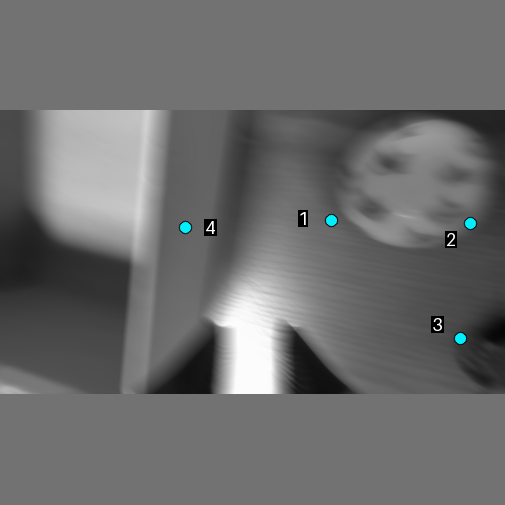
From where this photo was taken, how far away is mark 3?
7.1 in.

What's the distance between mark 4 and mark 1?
Straight line: 4.1 in.

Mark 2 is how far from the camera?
The depth is 6.5 in.

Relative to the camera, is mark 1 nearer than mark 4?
nope

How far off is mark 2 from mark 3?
It's about 3.2 in.

